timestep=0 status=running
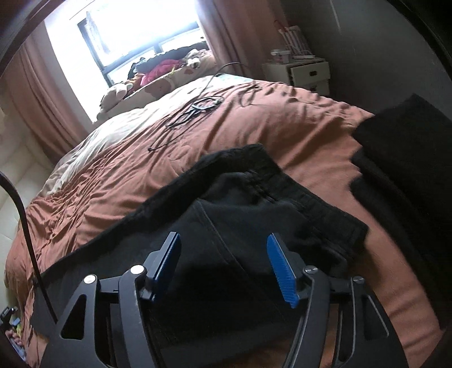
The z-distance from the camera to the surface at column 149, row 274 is 7.2 centimetres.
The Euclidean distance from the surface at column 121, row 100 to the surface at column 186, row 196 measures 127.6 centimetres.
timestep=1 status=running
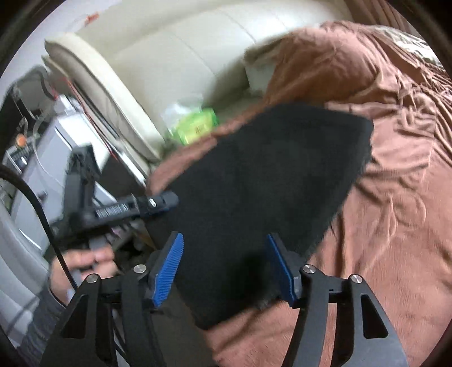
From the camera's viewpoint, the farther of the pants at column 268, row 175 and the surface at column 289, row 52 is the surface at column 289, row 52.
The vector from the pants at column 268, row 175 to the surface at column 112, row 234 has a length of 20.8 centimetres.
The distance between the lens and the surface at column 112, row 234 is 19.8 centimetres.
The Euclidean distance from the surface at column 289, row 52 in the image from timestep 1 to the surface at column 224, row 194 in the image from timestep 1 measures 30.4 centimetres.
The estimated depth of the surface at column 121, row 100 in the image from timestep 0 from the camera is 104.4 centimetres.
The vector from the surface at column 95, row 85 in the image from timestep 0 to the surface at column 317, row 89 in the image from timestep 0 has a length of 205.3 centimetres.
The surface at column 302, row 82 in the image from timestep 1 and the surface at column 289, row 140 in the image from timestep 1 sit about 14.8 centimetres from each other.
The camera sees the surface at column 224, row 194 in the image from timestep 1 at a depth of 20.3 centimetres.
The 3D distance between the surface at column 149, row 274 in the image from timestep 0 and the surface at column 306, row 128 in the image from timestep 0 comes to 32.4 centimetres.
